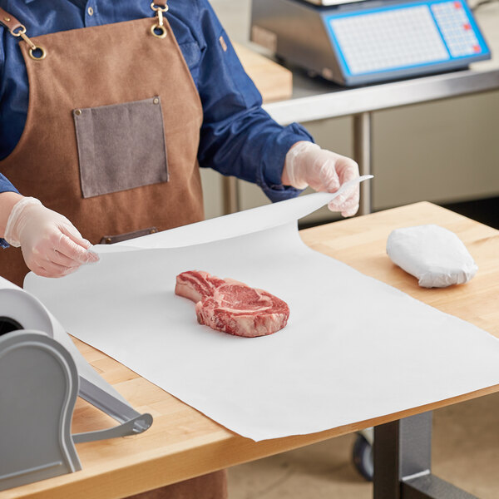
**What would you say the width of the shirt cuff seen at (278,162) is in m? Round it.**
0.1

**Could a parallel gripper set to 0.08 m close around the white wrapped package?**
no

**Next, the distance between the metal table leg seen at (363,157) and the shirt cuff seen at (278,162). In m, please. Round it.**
1.2

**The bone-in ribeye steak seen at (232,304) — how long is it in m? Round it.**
0.2

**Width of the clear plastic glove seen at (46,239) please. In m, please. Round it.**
0.1

